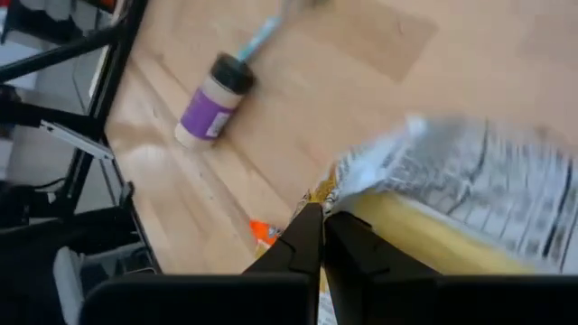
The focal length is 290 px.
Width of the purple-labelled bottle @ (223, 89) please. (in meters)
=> The purple-labelled bottle @ (223, 89): about 0.046m.
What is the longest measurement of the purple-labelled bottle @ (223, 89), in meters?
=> 0.115m end to end.
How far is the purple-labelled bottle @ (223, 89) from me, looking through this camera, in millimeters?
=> I'd say 310mm.
